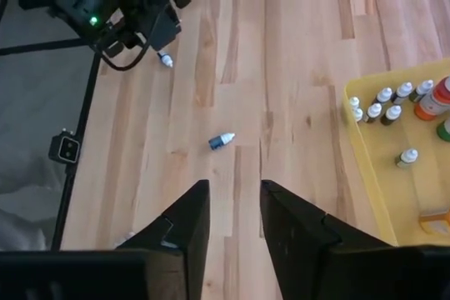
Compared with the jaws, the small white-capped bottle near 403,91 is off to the right.
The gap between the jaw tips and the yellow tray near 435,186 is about 433 millimetres.
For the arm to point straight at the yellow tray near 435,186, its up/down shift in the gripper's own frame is 138 millimetres down.
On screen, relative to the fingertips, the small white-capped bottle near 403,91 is higher.
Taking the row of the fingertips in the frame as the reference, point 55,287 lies below it.
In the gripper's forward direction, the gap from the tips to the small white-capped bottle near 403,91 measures 326 millimetres.
